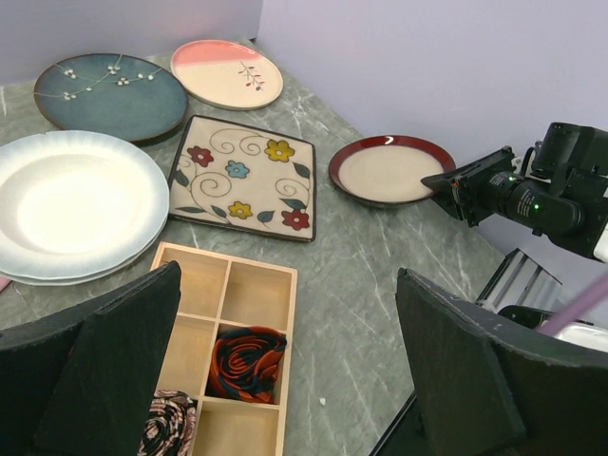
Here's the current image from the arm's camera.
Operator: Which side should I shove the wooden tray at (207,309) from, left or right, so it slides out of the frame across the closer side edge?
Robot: right
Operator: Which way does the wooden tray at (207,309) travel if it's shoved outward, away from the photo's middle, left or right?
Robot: left
